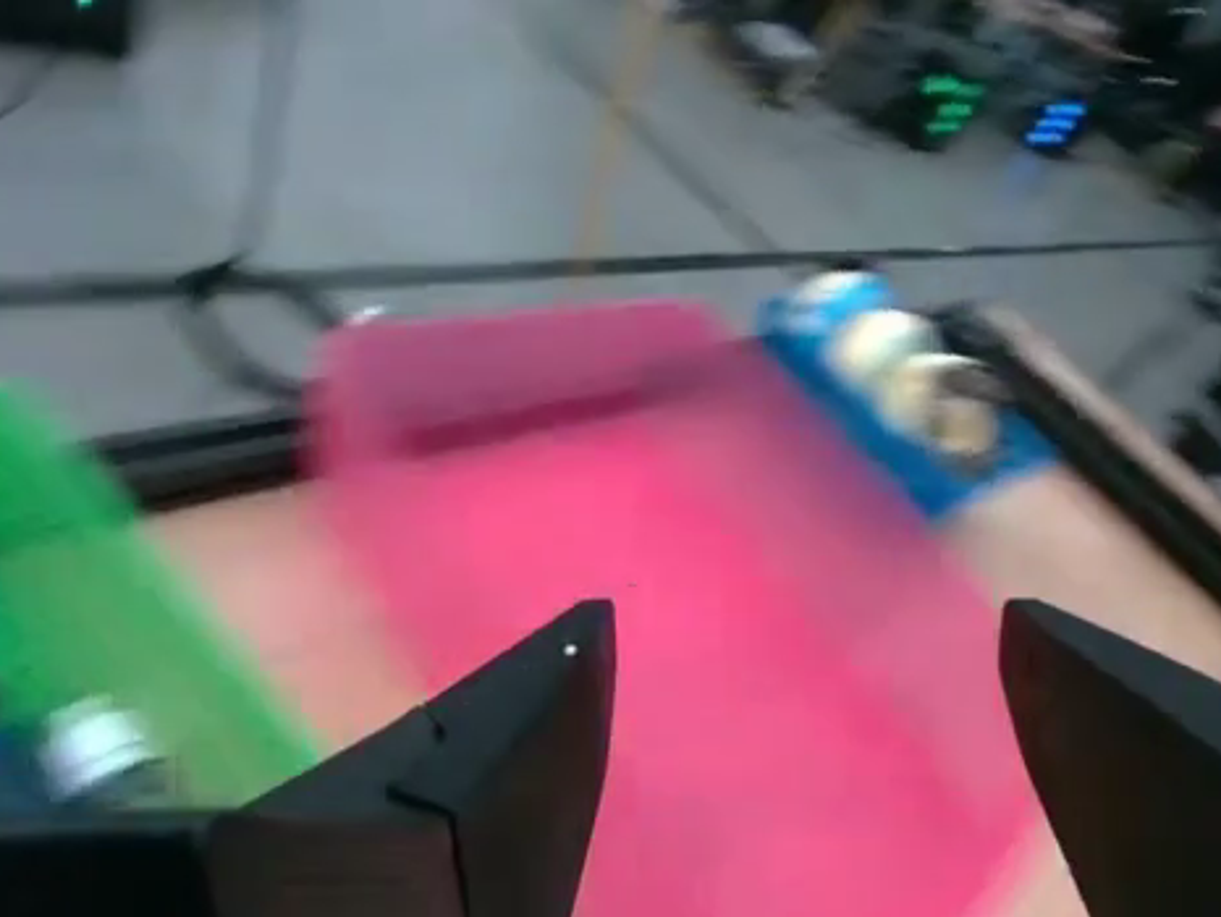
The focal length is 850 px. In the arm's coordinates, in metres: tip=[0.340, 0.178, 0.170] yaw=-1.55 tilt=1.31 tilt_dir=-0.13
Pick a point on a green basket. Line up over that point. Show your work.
Green basket: pixel (35, 603)
Spot straight below the gripper: below the picture
Gap right in the picture ~ -0.135 m
Gap up in the picture ~ 0.084 m
Picture right, in the arm's axes = (cos(yaw), sin(yaw)) = (cos(-1.55), sin(-1.55)) = (0.021, -1.000)
Picture up, in the arm's axes = (-sin(yaw), cos(yaw)) = (1.000, 0.021)
Move = gap right * picture right + gap up * picture up = -0.135 * (0.021, -1.000) + 0.084 * (1.000, 0.021) = (0.081, 0.137) m
Target = tip + move = (0.340, 0.178) + (0.081, 0.137) = (0.421, 0.315) m
Length of the move = sqrt(0.081**2 + 0.137**2) = 0.159 m
Lined up to begin with (within 0.02 m)? 0.159 >= 0.02, so no
